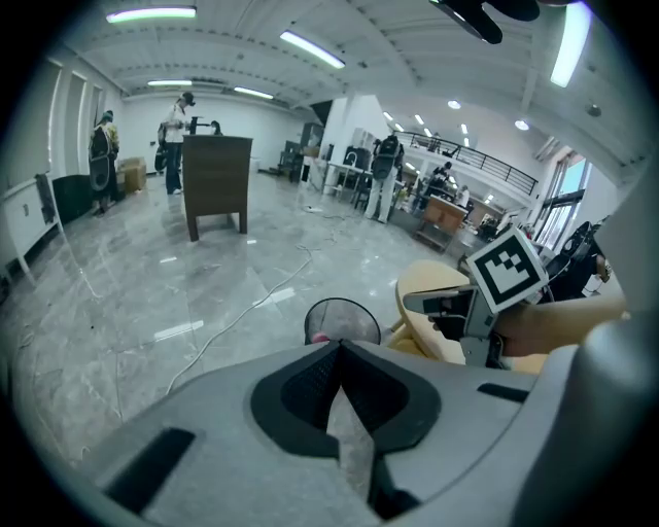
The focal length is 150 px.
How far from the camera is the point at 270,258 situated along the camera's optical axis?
1.043 m

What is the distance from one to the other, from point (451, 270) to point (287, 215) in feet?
5.718

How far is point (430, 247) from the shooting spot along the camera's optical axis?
231.8 centimetres

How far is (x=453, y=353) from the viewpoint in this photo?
22.0cm

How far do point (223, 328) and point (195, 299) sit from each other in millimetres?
250

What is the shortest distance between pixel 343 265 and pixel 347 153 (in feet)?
11.355

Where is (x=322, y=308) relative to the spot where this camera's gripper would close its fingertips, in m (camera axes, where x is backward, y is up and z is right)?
(-0.417, -0.100, -0.052)

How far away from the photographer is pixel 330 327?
24.12 inches

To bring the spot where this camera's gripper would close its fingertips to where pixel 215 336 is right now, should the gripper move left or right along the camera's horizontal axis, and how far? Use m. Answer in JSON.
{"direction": "left", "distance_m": 0.504}

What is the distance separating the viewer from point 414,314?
285 mm

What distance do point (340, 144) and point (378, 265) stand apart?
3.499 m

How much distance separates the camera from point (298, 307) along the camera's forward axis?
77.7 cm

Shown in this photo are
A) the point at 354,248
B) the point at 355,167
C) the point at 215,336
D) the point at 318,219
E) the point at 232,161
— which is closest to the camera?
the point at 215,336

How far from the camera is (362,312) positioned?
0.530 metres

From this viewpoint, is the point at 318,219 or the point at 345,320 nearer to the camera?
the point at 345,320

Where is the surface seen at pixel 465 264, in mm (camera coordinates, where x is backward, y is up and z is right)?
(-1890, 1, 1899)

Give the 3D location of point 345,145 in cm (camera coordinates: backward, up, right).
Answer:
(-332.9, 294.7, 24.6)

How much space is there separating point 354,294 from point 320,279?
239 millimetres

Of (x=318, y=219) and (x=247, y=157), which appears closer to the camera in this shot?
(x=247, y=157)

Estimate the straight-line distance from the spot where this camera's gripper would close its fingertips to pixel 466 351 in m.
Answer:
0.172

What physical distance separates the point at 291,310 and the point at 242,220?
887mm

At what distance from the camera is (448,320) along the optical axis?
0.182 meters

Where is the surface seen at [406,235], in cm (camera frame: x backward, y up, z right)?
(-248.6, 48.9, 119.4)

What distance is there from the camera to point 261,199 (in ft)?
6.991

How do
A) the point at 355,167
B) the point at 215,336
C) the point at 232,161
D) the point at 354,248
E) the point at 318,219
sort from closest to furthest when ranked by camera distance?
the point at 215,336, the point at 232,161, the point at 354,248, the point at 318,219, the point at 355,167

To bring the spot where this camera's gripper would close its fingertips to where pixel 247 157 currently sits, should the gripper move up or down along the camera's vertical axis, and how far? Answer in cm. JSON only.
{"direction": "up", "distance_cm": 80.0}

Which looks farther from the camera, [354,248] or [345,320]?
[354,248]
